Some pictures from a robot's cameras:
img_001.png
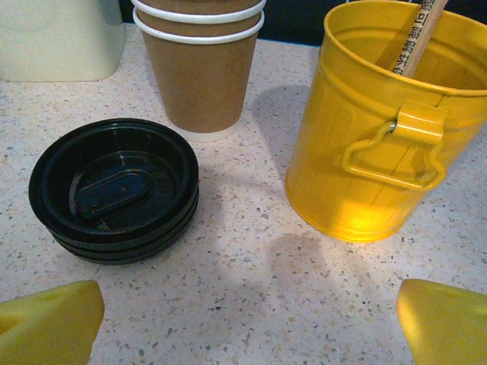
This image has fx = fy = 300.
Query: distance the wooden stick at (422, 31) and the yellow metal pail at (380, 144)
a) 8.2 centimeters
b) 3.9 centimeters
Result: a
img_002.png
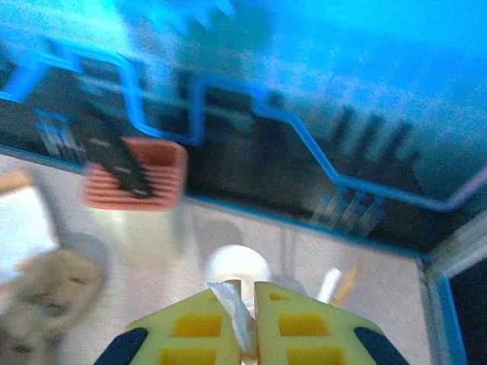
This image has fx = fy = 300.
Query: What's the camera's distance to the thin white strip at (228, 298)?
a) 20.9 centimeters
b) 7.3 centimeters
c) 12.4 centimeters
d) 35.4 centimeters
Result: b
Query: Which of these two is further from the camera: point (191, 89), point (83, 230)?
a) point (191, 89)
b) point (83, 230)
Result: b
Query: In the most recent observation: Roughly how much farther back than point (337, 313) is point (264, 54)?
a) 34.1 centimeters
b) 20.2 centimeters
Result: a
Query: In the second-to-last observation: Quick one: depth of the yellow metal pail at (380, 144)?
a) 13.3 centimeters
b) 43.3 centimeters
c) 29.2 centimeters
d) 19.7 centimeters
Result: a
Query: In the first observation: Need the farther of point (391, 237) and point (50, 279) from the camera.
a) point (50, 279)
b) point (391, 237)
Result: b
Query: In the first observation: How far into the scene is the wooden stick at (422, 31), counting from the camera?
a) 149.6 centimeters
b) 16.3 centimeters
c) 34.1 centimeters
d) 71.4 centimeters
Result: b
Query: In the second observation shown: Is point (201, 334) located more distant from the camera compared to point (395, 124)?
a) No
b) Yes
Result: a
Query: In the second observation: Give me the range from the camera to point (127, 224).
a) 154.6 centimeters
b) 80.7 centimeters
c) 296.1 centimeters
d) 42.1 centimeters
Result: d
